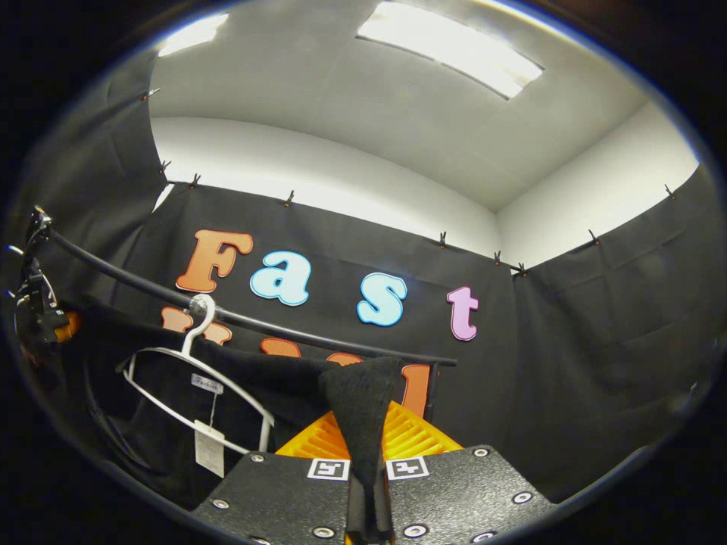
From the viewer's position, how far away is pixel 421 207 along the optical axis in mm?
2163

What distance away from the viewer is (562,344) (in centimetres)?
80.7

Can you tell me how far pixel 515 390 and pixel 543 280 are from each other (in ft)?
2.26

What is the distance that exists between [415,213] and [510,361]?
5.316 ft

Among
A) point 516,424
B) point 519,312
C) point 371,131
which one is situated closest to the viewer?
point 516,424

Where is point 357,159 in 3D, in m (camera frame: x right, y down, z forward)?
(-0.060, -1.245, 2.108)

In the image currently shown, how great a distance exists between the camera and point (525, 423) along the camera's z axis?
719mm

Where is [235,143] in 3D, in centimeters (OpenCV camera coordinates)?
(-105.7, -123.2, 153.6)

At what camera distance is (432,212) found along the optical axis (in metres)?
2.18

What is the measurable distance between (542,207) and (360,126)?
201.9 centimetres

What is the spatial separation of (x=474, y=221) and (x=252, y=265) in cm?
223.4

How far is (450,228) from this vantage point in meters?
2.16

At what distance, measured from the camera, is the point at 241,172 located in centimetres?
153.5

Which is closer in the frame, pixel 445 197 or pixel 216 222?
pixel 216 222

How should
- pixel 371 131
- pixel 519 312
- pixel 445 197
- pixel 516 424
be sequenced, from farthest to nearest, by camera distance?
pixel 445 197 > pixel 371 131 > pixel 519 312 > pixel 516 424

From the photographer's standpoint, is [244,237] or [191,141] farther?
[191,141]

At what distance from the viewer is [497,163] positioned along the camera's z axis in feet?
6.56

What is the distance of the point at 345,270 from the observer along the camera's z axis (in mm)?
1007

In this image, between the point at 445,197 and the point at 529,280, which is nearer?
the point at 529,280

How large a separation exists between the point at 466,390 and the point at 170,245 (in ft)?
4.94

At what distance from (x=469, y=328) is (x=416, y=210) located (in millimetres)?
1474

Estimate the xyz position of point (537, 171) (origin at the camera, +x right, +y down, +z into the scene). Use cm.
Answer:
(186.5, -124.8, 187.7)

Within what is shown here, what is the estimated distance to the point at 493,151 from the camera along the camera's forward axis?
187.1cm
